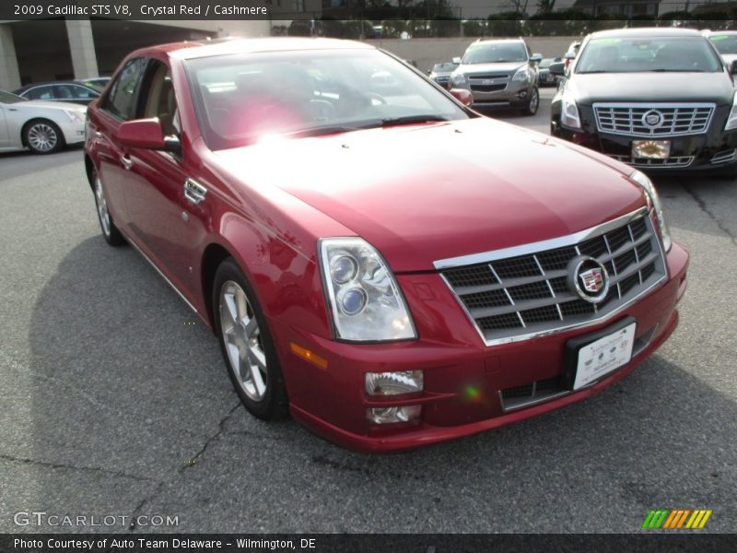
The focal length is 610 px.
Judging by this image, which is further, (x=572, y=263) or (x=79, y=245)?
(x=79, y=245)

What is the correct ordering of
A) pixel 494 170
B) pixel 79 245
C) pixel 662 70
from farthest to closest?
pixel 662 70, pixel 79 245, pixel 494 170

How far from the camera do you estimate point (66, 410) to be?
2.74 m

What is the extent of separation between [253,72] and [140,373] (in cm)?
166

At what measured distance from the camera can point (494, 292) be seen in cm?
196

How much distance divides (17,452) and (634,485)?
93.9 inches

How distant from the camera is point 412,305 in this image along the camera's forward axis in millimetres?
1903

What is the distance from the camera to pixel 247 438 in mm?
2479

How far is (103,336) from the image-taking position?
3.46 meters

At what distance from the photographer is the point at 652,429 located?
2383 mm

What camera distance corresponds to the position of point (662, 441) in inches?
91.1

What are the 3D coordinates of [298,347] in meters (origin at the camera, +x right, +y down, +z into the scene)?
(-0.23, 0.24, 2.04)

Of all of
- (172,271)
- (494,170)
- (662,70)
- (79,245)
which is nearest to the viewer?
(494,170)

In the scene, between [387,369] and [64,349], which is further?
[64,349]

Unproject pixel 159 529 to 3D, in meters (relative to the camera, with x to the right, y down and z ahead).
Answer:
(-0.70, 0.85, 2.04)

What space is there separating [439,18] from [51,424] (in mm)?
45287

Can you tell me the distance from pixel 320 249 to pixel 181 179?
48.2 inches

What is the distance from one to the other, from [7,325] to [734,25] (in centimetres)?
4254

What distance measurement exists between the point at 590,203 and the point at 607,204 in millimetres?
85

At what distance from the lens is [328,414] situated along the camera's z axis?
6.71ft

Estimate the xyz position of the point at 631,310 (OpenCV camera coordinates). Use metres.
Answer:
(0.95, 0.12, 2.19)

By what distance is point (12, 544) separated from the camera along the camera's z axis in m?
2.00
